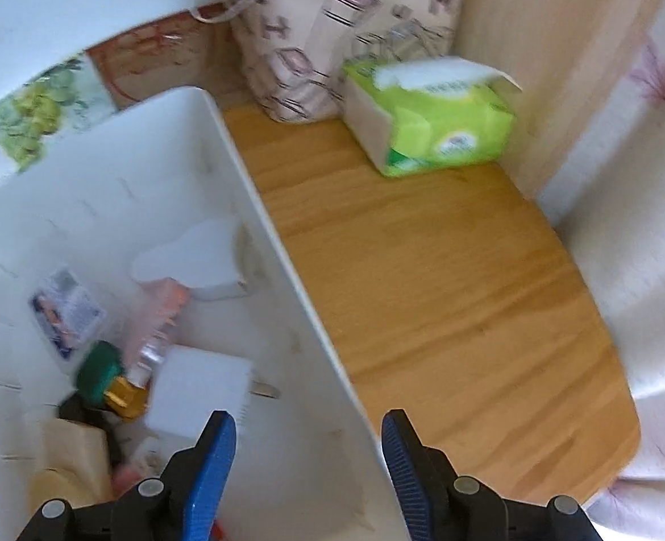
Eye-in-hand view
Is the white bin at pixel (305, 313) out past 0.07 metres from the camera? yes
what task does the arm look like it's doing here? probably picking items from or placing them in a bin
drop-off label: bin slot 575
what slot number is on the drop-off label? 575
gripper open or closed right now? open
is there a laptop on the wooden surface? no
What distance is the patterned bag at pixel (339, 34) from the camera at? 0.251 metres
